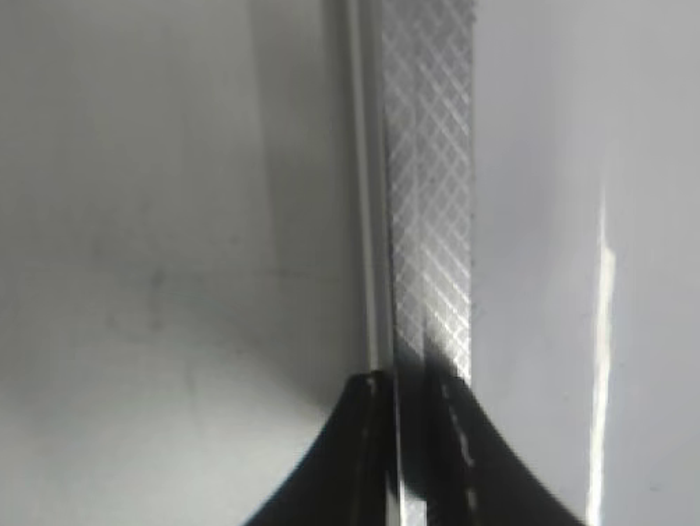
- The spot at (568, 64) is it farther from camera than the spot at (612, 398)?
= No.
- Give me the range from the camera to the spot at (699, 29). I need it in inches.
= 4.6
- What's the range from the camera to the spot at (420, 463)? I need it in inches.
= 5.0
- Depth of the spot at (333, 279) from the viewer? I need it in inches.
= 4.6
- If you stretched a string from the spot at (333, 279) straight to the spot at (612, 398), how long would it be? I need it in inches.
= 2.6
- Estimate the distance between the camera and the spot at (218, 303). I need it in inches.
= 4.5
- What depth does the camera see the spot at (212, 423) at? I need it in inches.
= 4.8
